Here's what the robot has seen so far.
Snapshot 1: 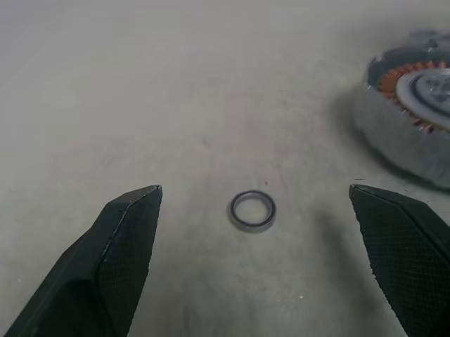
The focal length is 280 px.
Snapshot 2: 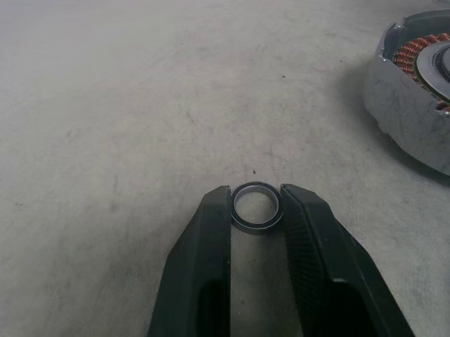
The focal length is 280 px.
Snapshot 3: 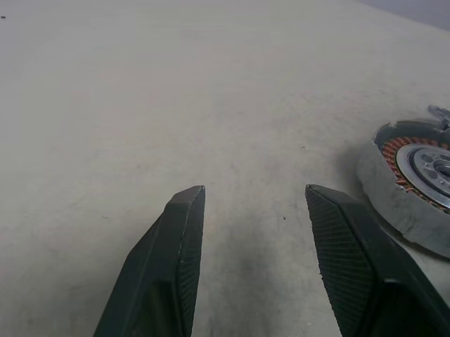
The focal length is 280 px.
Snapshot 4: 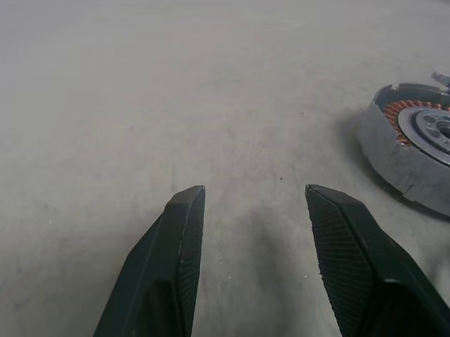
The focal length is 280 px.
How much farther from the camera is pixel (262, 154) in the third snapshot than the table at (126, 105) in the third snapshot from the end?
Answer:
35 mm
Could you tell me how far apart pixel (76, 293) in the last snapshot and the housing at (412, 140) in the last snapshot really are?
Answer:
145 mm
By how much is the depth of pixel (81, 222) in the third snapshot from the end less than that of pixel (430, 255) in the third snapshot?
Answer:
35 mm
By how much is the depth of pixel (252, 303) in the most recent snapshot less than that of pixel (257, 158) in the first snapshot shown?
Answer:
38 mm
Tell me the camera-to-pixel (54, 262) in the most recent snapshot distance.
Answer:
89 mm
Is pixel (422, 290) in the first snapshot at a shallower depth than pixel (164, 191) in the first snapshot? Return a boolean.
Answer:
true
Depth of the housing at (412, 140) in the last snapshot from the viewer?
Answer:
124 mm
